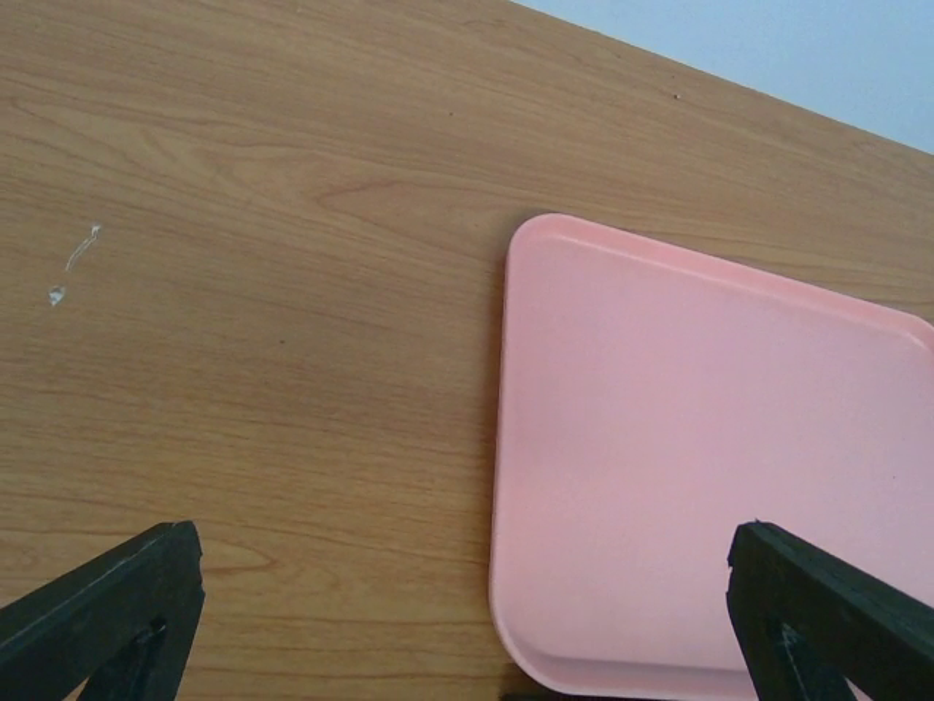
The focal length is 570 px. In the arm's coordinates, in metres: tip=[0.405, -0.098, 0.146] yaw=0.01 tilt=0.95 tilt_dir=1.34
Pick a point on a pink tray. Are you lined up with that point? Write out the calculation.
Pink tray: pixel (692, 395)
Spot straight below the gripper: (353, 606)
Offset right in the image ≈ 0.164 m
Offset up in the image ≈ 0.102 m
Image right, in the arm's axes = (cos(yaw), sin(yaw)) = (cos(0.01), sin(0.01)) = (1.000, 0.010)
Image up, in the arm's axes = (-sin(yaw), cos(yaw)) = (-0.010, 1.000)
Move = offset right × image right + offset up × image up = 0.164 × (1.000, 0.010) + 0.102 × (-0.010, 1.000) = (0.163, 0.104) m
Goal = tip + move = (0.405, -0.098) + (0.163, 0.104) = (0.568, 0.006) m
Length of the move = √(0.163² + 0.104²) = 0.193 m
Lined up (within 0.02 m)? 0.193 ≥ 0.02, so no
